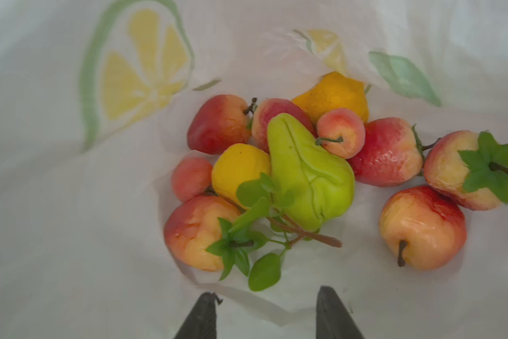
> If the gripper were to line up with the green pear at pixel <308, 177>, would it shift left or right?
Right
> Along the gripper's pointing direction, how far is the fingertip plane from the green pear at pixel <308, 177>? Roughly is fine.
About 0.10 metres
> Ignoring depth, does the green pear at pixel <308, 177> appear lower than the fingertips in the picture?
No
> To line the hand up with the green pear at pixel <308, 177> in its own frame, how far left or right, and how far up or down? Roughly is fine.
Right 0.05 metres, down 0.02 metres
